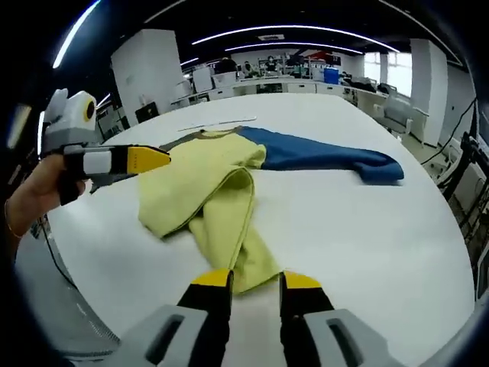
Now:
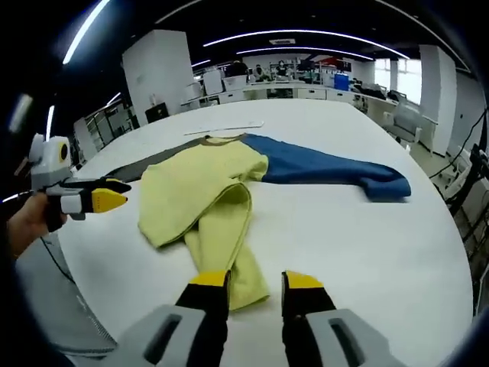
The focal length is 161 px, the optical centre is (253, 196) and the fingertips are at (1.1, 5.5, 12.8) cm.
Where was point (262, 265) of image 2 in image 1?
[270, 246]
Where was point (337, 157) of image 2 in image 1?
[331, 145]
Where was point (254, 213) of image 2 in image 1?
[257, 198]
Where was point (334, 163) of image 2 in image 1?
[328, 150]
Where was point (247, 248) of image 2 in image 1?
[254, 231]
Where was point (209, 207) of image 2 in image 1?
[213, 193]
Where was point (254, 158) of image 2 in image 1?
[252, 148]
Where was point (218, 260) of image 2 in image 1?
[224, 245]
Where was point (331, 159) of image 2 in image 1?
[326, 147]
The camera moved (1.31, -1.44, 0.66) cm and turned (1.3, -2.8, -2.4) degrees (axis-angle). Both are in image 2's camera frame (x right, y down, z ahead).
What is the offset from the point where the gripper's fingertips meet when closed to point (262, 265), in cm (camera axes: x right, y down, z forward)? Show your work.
Same point in image 1: (270, 246)
Lens distortion: too large to triangulate
Depth by eye ≈ 15.5 cm
Right of the camera ≈ 0.9 cm
Down from the camera ≈ 7.1 cm
From the fingertips = (right, down, depth) - fingertips = (0.9, 7.1, 15.5) - (1.1, 5.5, 12.8) = (-0.2, 1.6, 2.7) cm
Between the fingers? no
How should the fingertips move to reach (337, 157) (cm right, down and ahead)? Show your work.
Same point in image 1: (331, 145)
Lens distortion: too large to triangulate
Depth by eye ≈ 27.5 cm
Right of the camera ≈ 16.2 cm
Down from the camera ≈ -7.5 cm
From the fingertips = (right, down, depth) - fingertips = (16.2, -7.5, 27.5) - (1.1, 5.5, 12.8) = (15.1, -13.0, 14.7) cm
Between the fingers? no
